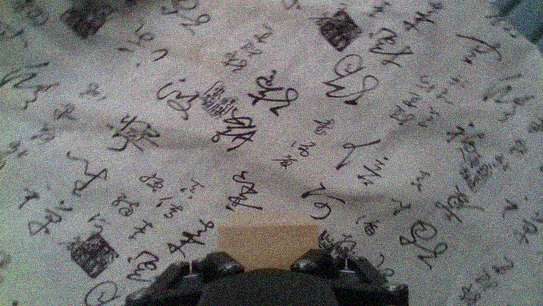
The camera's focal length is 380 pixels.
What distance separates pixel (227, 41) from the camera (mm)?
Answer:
359
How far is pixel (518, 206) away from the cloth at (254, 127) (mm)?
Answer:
262
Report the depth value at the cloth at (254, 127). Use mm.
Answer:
353
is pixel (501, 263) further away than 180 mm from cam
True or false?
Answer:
True.
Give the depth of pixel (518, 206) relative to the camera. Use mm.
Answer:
367
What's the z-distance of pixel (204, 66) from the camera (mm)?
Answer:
356
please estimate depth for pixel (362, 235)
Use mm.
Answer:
354
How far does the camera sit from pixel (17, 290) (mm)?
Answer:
326
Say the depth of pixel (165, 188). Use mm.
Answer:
344
